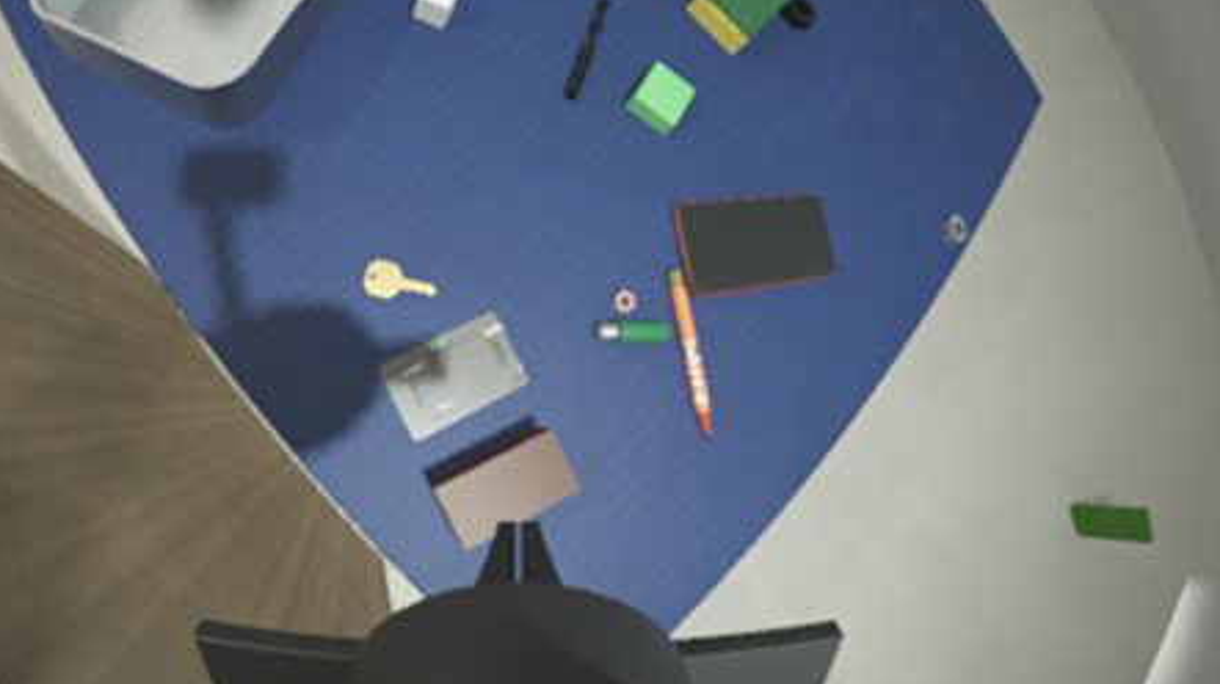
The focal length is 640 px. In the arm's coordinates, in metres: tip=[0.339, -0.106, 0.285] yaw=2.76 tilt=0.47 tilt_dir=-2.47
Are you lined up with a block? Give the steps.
Block: pixel (503, 486)
Going straight down, the gripper lands at: (424, 451)
Offset right in the image ≈ 0.044 m
Offset up in the image ≈ -0.019 m
Image right, in the arm's axes = (cos(yaw), sin(yaw)) = (cos(2.76), sin(2.76)) = (-0.928, 0.372)
Image up, in the arm's axes = (-sin(yaw), cos(yaw)) = (-0.372, -0.928)
Move = offset right * image right + offset up * image up = 0.044 * (-0.928, 0.372) + (-0.019) * (-0.372, -0.928) = (-0.034, 0.034) m
Target = tip + move = (0.339, -0.106) + (-0.034, 0.034) = (0.305, -0.072) m
Distance to move = sqrt((-0.034)^2 + 0.034^2) = 0.048 m
Lined up (within 0.02 m)? 0.048 >= 0.02, so no
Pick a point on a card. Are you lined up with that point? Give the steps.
Card: pixel (454, 376)
Going straight down, the gripper lands at: (424, 451)
Offset right in the image ≈ 0.019 m
Offset up in the image ≈ 0.050 m
Image right, in the arm's axes = (cos(yaw), sin(yaw)) = (cos(2.76), sin(2.76)) = (-0.928, 0.372)
Image up, in the arm's axes = (-sin(yaw), cos(yaw)) = (-0.372, -0.928)
Move = offset right * image right + offset up * image up = 0.019 * (-0.928, 0.372) + 0.050 * (-0.372, -0.928) = (-0.036, -0.039) m
Target = tip + move = (0.339, -0.106) + (-0.036, -0.039) = (0.303, -0.145) m
Distance to move = sqrt((-0.036)^2 + (-0.039)^2) = 0.053 m
Lined up (within 0.02 m)? 0.053 >= 0.02, so no
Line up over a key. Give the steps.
Key: pixel (390, 279)
Going straight down, the gripper lands at: (424, 451)
Offset right in the image ≈ -0.024 m
Offset up in the image ≈ 0.111 m
Image right, in the arm's axes = (cos(yaw), sin(yaw)) = (cos(2.76), sin(2.76)) = (-0.928, 0.372)
Image up, in the arm's axes = (-sin(yaw), cos(yaw)) = (-0.372, -0.928)
Move = offset right * image right + offset up * image up = -0.024 * (-0.928, 0.372) + 0.111 * (-0.372, -0.928) = (-0.019, -0.112) m
Target = tip + move = (0.339, -0.106) + (-0.019, -0.112) = (0.320, -0.218) m
Distance to move = sqrt((-0.019)^2 + (-0.112)^2) = 0.114 m
Lined up to begin with (within 0.02 m)? 0.114 >= 0.02, so no
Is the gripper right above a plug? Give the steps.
Plug: pixel (633, 332)
Going straight down, the gripper lands at: (424, 451)
Offset right in the image ≈ 0.140 m
Offset up in the image ≈ 0.080 m
Image right, in the arm's axes = (cos(yaw), sin(yaw)) = (cos(2.76), sin(2.76)) = (-0.928, 0.372)
Image up, in the arm's axes = (-sin(yaw), cos(yaw)) = (-0.372, -0.928)
Move = offset right * image right + offset up * image up = 0.140 * (-0.928, 0.372) + 0.080 * (-0.372, -0.928) = (-0.160, -0.022) m
Target = tip + move = (0.339, -0.106) + (-0.160, -0.022) = (0.179, -0.128) m
Distance to move = sqrt((-0.160)^2 + (-0.022)^2) = 0.162 m
Lined up (within 0.02 m)? 0.162 >= 0.02, so no
